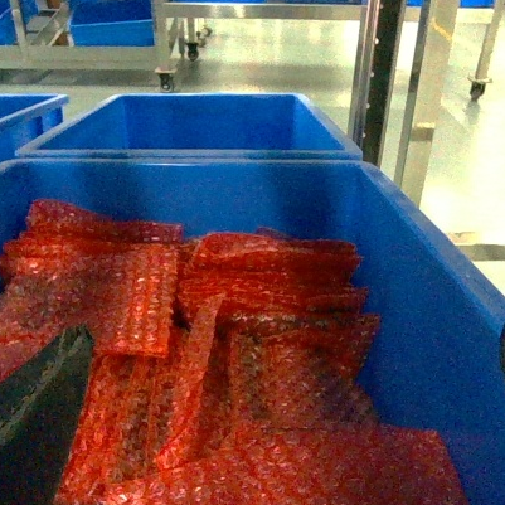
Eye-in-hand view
Measured at the fingertips, my distance to the red bubble wrap located at x=251, y=398 is 225mm.
